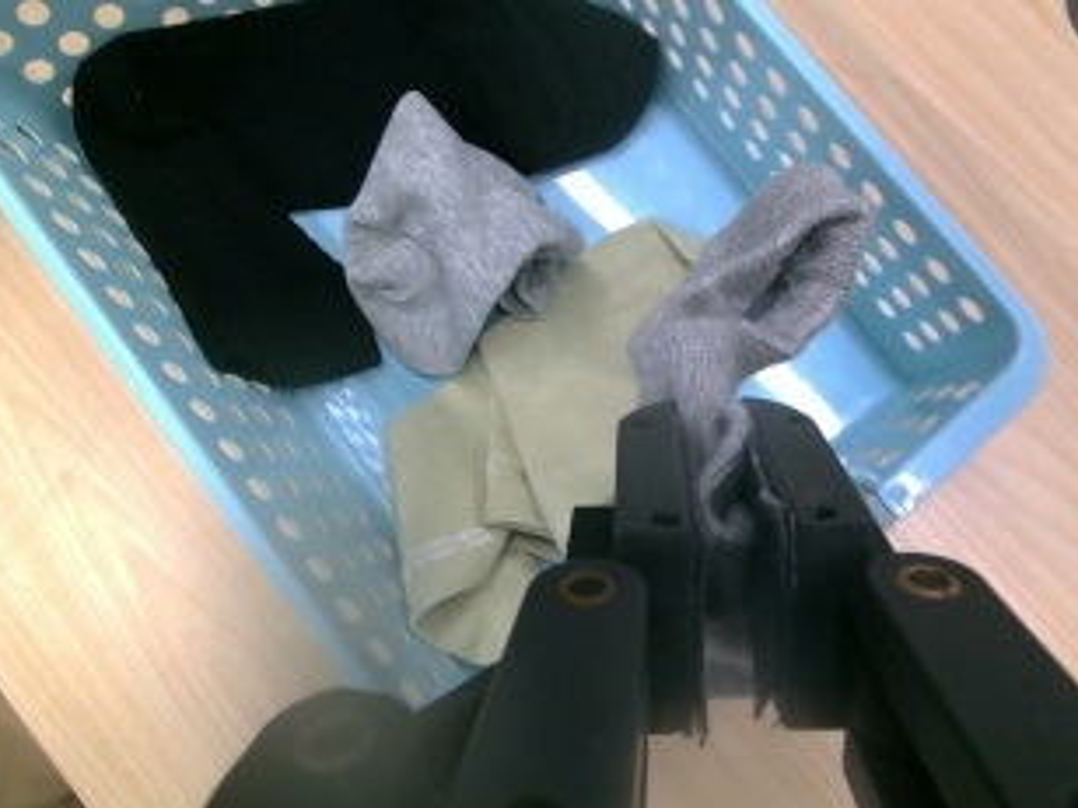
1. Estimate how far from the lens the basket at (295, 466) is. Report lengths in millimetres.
254 mm
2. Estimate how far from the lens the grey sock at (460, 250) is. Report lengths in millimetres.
253 mm
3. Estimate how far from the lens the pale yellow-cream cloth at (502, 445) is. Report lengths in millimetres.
280 mm
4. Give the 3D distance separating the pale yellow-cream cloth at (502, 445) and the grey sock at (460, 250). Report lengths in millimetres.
72 mm
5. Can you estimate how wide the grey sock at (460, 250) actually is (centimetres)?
7.4 cm
